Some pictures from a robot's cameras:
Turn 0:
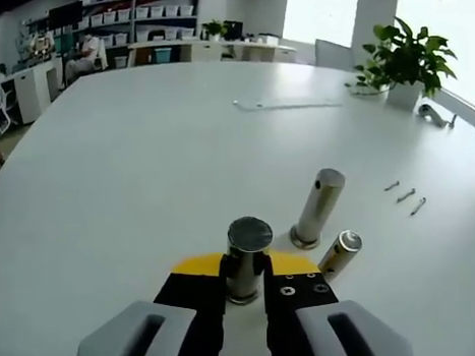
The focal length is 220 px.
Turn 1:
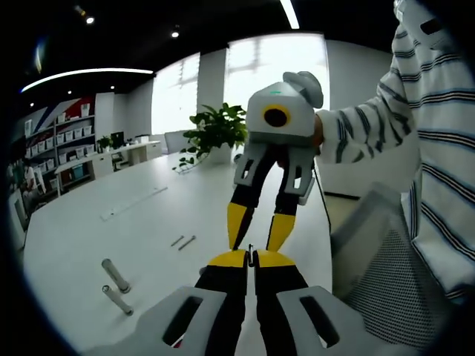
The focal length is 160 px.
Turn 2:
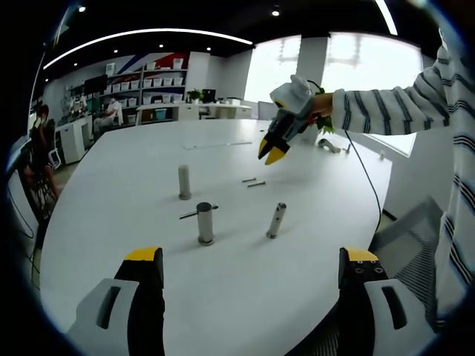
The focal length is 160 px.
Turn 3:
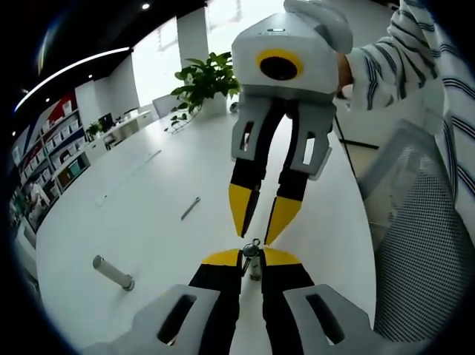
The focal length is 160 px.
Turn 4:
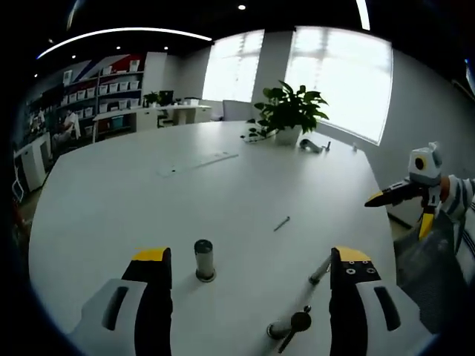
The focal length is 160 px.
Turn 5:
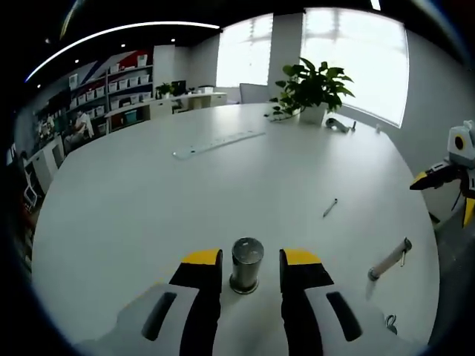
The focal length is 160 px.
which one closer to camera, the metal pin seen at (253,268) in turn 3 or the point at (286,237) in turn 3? The metal pin seen at (253,268) in turn 3.
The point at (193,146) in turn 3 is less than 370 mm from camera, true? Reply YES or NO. NO.
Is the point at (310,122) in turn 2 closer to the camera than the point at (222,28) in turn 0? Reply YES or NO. YES.
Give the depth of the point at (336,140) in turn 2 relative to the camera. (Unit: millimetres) 1268 mm.
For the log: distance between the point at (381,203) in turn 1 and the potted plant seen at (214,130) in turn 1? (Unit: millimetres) 817 mm.
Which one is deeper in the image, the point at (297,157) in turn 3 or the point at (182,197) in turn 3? The point at (182,197) in turn 3.
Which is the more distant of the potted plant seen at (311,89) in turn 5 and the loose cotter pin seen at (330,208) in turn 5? The potted plant.
